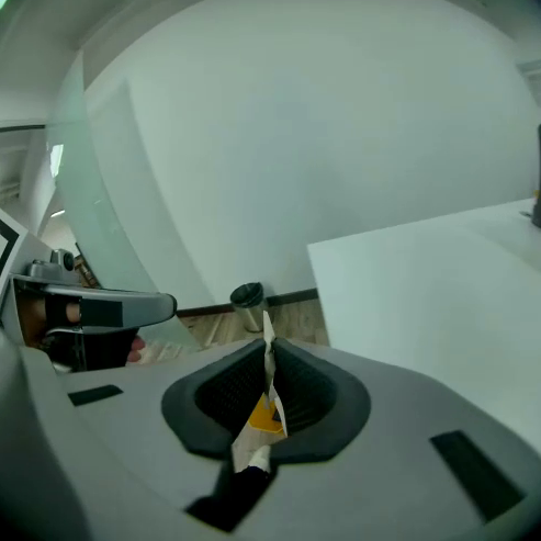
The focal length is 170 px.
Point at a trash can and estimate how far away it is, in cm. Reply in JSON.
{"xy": [250, 304], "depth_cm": 104.1}
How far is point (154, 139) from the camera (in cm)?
85.6
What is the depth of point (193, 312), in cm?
147.7
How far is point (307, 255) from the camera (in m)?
1.14
